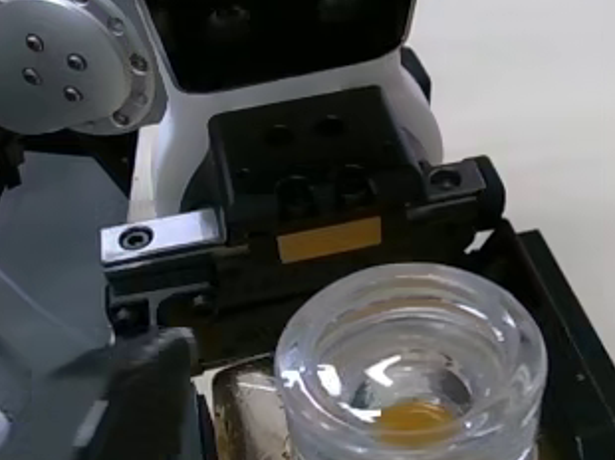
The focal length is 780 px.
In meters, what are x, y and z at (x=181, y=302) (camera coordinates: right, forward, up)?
(-0.022, 0.135, -0.013)

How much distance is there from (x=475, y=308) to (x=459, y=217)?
5.3cm

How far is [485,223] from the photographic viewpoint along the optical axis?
5.66 inches

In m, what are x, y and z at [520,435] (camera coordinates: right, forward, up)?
(0.023, 0.082, -0.022)

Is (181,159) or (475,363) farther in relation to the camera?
(181,159)

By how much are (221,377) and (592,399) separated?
64mm

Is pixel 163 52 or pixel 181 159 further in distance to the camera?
pixel 181 159

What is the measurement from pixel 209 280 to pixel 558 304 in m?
0.063

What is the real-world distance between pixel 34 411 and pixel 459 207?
87mm

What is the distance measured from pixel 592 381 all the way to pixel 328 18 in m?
0.072

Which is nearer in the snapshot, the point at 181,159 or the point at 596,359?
the point at 596,359

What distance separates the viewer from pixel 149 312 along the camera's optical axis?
5.32 inches

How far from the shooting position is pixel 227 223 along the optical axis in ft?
0.426

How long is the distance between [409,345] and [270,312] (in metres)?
0.053

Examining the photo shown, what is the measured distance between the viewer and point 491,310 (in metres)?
0.089

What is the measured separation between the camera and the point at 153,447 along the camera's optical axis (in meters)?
0.085

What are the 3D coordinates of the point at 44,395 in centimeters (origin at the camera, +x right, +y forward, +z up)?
(-2.6, 7.6, -1.6)

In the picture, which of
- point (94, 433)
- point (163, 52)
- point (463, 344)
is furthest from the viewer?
point (163, 52)

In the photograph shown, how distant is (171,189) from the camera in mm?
166

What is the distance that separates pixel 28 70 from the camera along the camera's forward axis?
23.3 cm

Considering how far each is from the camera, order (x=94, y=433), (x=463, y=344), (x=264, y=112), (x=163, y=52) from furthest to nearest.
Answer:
(x=264, y=112) → (x=163, y=52) → (x=463, y=344) → (x=94, y=433)

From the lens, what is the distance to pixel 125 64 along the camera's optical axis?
0.230 meters

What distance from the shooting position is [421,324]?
0.298 feet
